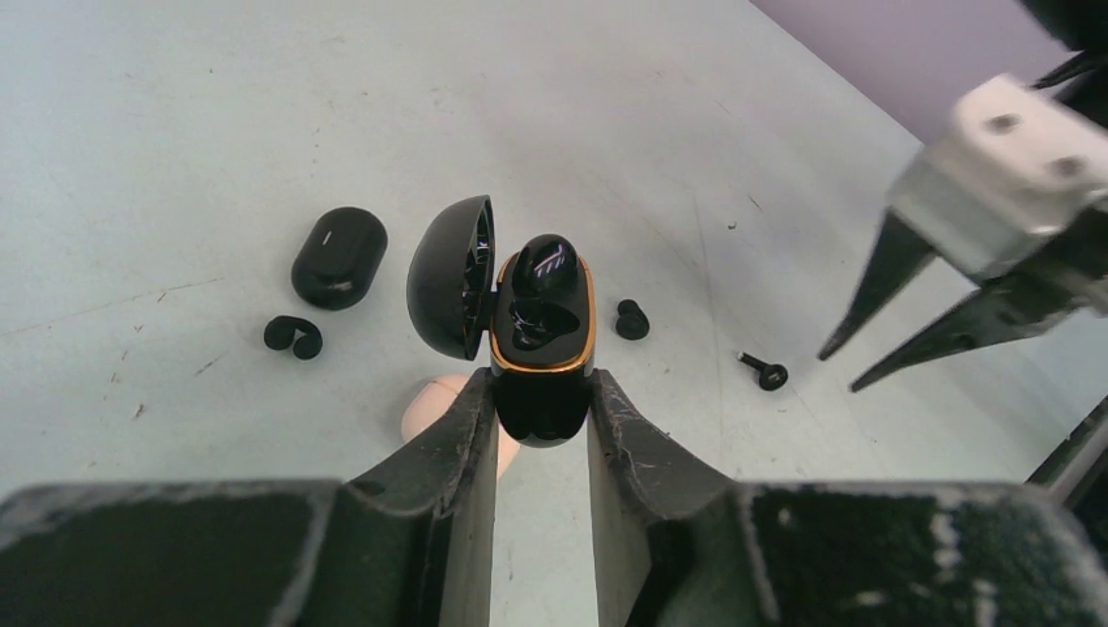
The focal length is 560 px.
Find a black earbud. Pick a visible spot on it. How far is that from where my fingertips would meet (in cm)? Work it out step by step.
Where the fingertips would meet: pixel (548, 381), depth ≈ 14.9 cm
Black earbud: pixel (286, 325), depth ≈ 27.4 cm
Ahead = object depth - fingertip depth = 27.4 - 14.9 = 12.5 cm
Right of the fingertips ≈ -13.0 cm
Down from the fingertips ≈ -1.2 cm
Total distance = sqrt(ahead^2 + right^2 + down^2) = sqrt(12.5^2 + (-13.0)^2 + (-1.2)^2) = 18.1 cm
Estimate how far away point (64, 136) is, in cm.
31.5
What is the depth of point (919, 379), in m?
0.39
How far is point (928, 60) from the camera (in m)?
0.65
